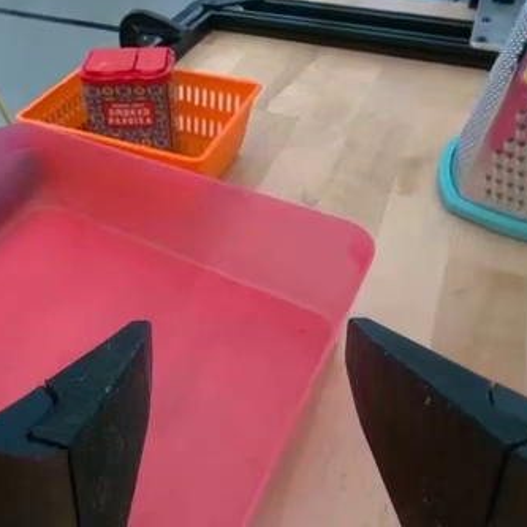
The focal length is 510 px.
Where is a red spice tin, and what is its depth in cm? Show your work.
Location: (125, 73)
Edge pixels: (85, 95), (170, 99)
Span in the image = √((170 - 85)² + (99 - 95)²) = 85 px
True span ≈ 6.1 cm
Distance from the camera = focal length · true span / span in the image = 510 · 6.1 / 85 = 36.6 cm
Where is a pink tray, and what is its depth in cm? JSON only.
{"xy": [56, 239], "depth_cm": 35.5}
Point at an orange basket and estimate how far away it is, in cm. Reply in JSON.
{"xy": [214, 98], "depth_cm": 40.5}
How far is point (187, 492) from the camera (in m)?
0.232
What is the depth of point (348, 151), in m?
0.417
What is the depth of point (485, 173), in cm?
33.5
